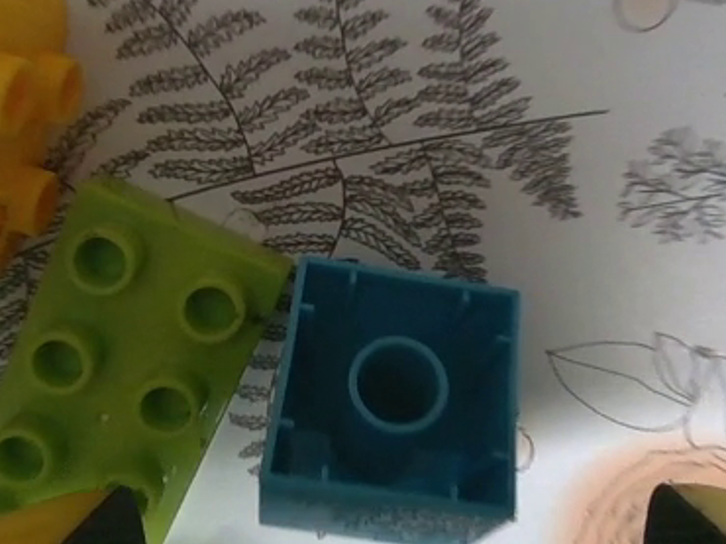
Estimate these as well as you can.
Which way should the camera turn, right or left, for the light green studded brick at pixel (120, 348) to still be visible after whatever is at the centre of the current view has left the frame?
left

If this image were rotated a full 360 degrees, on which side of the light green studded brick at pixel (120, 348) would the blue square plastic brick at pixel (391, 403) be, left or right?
right

